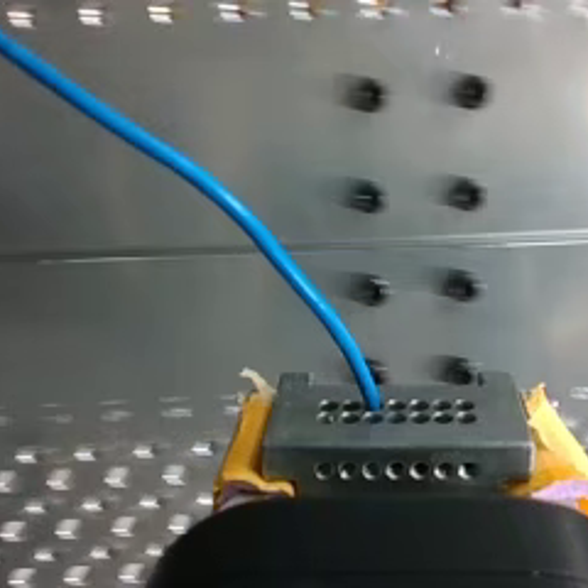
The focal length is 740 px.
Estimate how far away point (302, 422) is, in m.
0.11
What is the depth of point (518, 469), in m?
0.11
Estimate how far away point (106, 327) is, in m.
0.24
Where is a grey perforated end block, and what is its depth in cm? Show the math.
Position in the image: (447, 439)
Endpoints: (265, 433), (527, 433)
Apparent size = 527 − 265 = 262 px
Real size ≈ 3.9 cm
Depth = focal length × real size / apparent size = 740 × 3.9 / 262 = 11.0 cm
